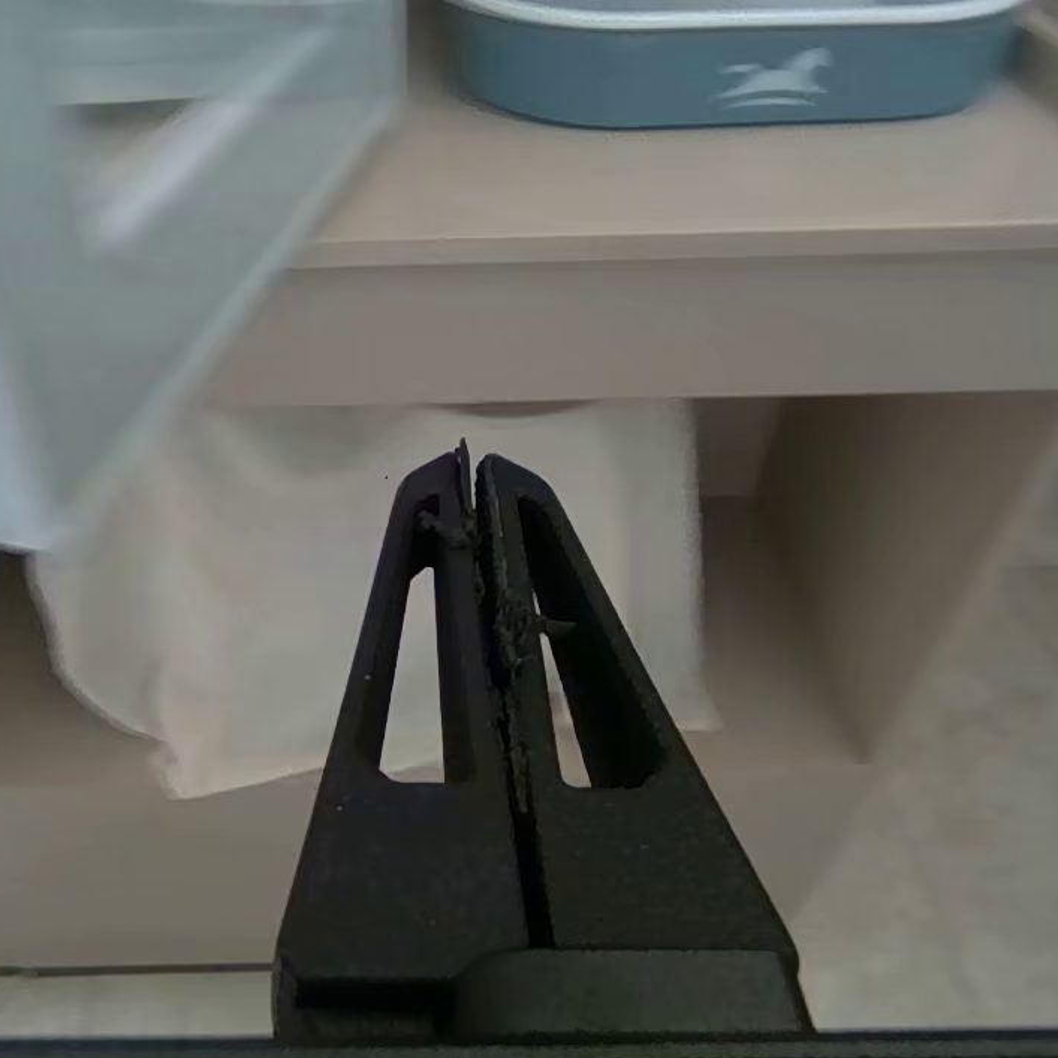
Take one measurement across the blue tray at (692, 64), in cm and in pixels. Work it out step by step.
True size: about 31.0 cm
Opposite edges: (454, 64), (1004, 64)
Size in pixels = 1004 - 454 = 550 px
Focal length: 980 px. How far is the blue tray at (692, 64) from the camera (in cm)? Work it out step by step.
Depth = focal length * true size / size in pixels = 980 * 31.0 / 550 = 55.2 cm
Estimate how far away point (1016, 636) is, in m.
1.39
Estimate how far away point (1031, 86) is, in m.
0.57
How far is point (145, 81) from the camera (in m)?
0.54
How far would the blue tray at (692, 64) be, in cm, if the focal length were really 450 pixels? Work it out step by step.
Depth = focal length * true size / size in pixels = 450 * 31.0 / 550 = 25.4 cm
